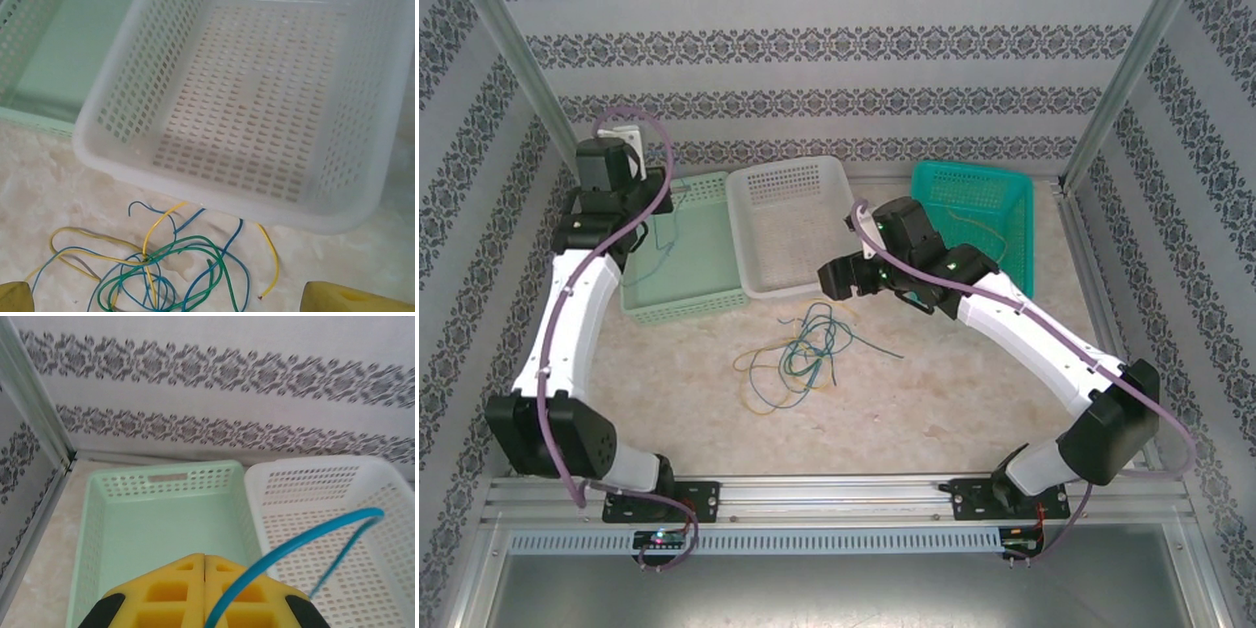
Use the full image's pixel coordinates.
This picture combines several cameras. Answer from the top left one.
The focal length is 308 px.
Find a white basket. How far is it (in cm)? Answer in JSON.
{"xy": [103, 146], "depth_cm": 31.6}
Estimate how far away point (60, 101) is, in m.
0.459
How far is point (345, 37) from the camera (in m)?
0.360
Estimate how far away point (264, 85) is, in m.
0.369
